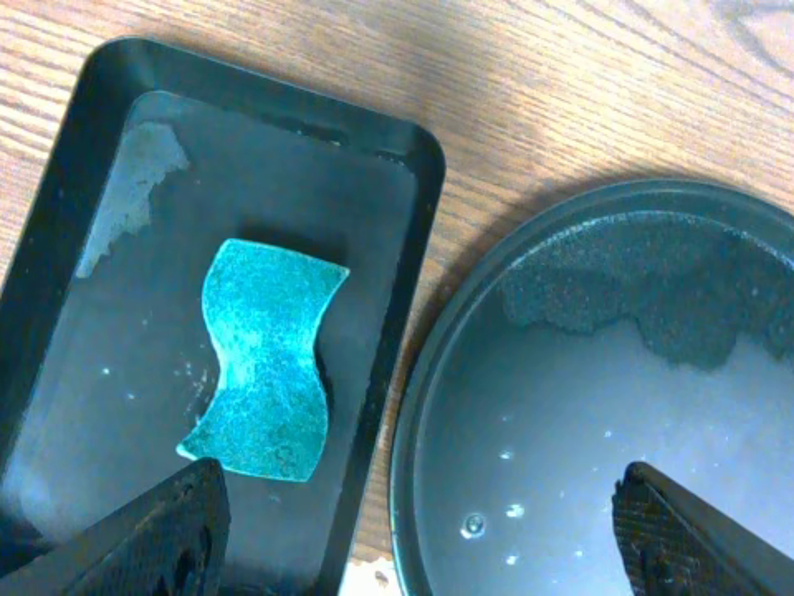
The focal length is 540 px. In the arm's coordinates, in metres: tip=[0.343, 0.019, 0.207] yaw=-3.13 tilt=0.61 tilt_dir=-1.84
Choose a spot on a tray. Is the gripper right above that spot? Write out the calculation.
Tray: at (207, 156)
Going straight down, the gripper lands at: (346, 406)
Offset right in the image ≈ -0.083 m
Offset up in the image ≈ 0.141 m
Image right, in the arm's axes = (cos(yaw), sin(yaw)) = (cos(-3.13), sin(-3.13)) = (-1.000, -0.012)
Image up, in the arm's axes = (-sin(yaw), cos(yaw)) = (0.012, -1.000)
Move = offset right × image right + offset up × image up = -0.083 × (-1.000, -0.012) + 0.141 × (0.012, -1.000) = (0.085, -0.140) m
Goal = tip + move = (0.343, 0.019) + (0.085, -0.140) = (0.428, -0.121) m
Length of the move = √(0.085² + (-0.140)²) = 0.164 m
Lined up (within 0.02 m)? 0.164 ≥ 0.02, so no
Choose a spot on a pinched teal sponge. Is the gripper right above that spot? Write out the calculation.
Pinched teal sponge: at (270, 288)
Going straight down, the gripper lands at: (346, 406)
Offset right in the image ≈ -0.042 m
Offset up in the image ≈ 0.061 m
Image right, in the arm's axes = (cos(yaw), sin(yaw)) = (cos(-3.13), sin(-3.13)) = (-1.000, -0.012)
Image up, in the arm's axes = (-sin(yaw), cos(yaw)) = (0.012, -1.000)
Move = offset right × image right + offset up × image up = -0.042 × (-1.000, -0.012) + 0.061 × (0.012, -1.000) = (0.043, -0.060) m
Goal = tip + move = (0.343, 0.019) + (0.043, -0.060) = (0.386, -0.041) m
Length of the move = √(0.043² + (-0.060)²) = 0.074 m
Lined up (within 0.02 m)? 0.074 ≥ 0.02, so no
